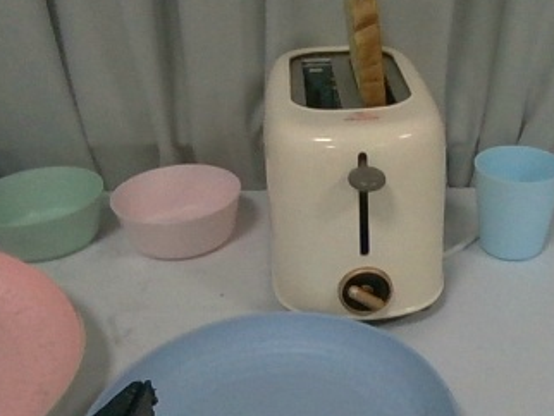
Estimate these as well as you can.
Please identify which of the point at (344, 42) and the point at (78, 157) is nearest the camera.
the point at (344, 42)
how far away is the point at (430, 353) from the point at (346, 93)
about 20.9 cm
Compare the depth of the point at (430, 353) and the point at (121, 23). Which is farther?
the point at (121, 23)
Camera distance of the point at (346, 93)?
about 53.4 cm
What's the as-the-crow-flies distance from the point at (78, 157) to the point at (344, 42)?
about 30.6 cm
